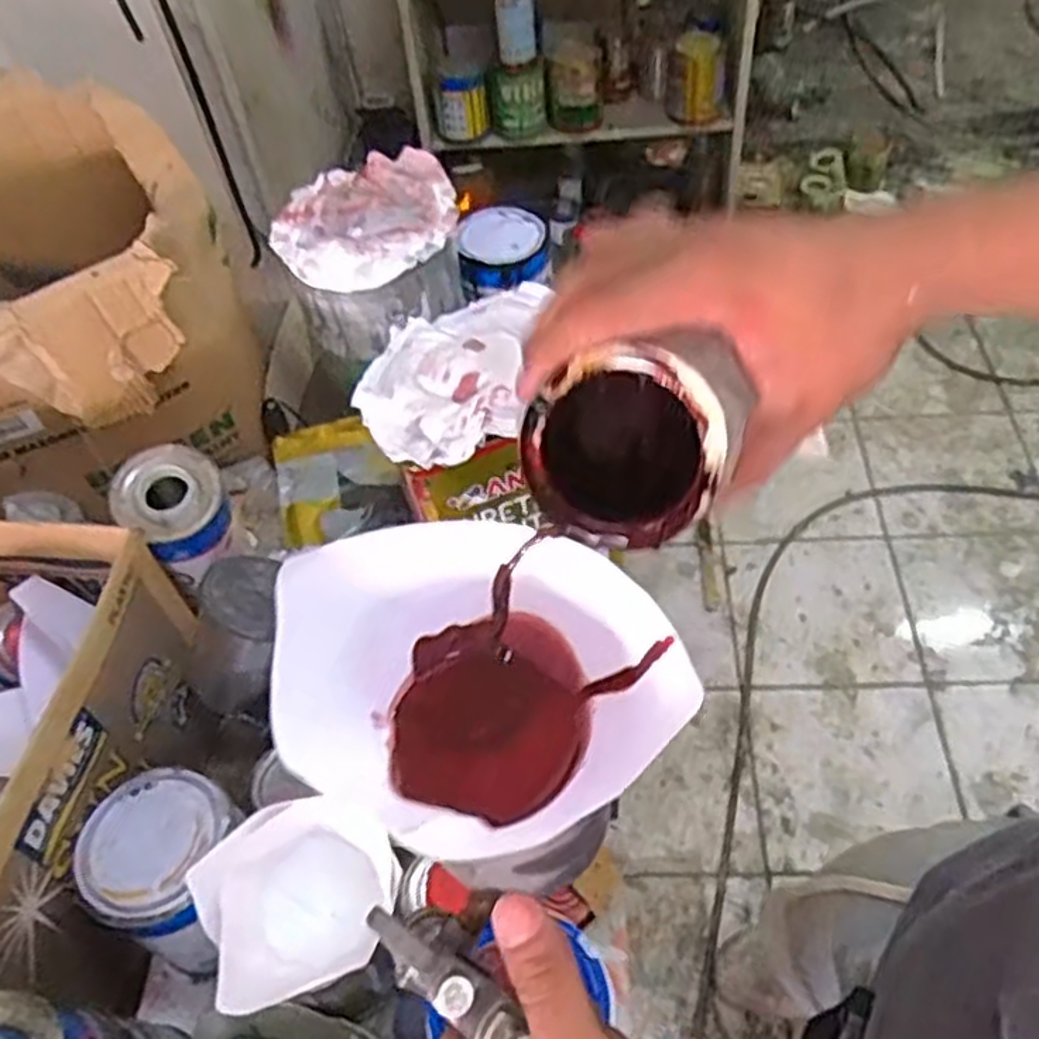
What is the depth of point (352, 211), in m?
0.83
